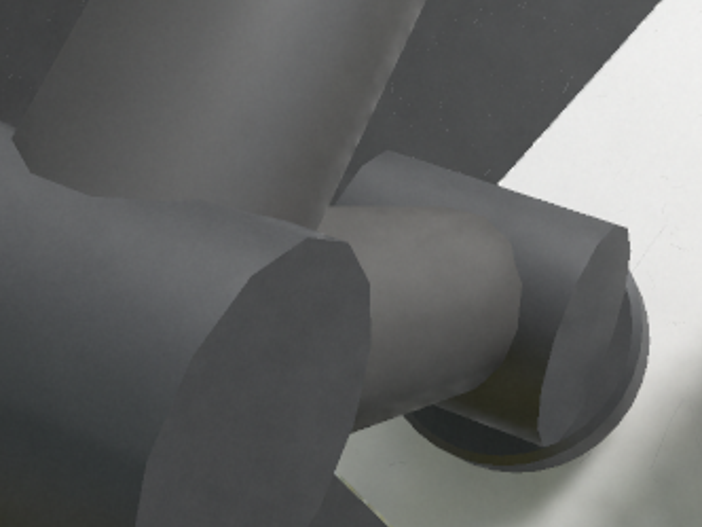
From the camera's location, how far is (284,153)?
0.31 m

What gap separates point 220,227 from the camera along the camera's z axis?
289 mm

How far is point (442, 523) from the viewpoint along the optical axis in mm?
635

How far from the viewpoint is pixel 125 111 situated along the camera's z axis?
0.989 ft

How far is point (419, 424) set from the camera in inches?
24.23

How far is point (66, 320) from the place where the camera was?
0.27 metres

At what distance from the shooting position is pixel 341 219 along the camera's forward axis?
0.41 meters

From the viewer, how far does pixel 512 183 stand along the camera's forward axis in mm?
668

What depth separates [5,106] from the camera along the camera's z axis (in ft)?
6.17
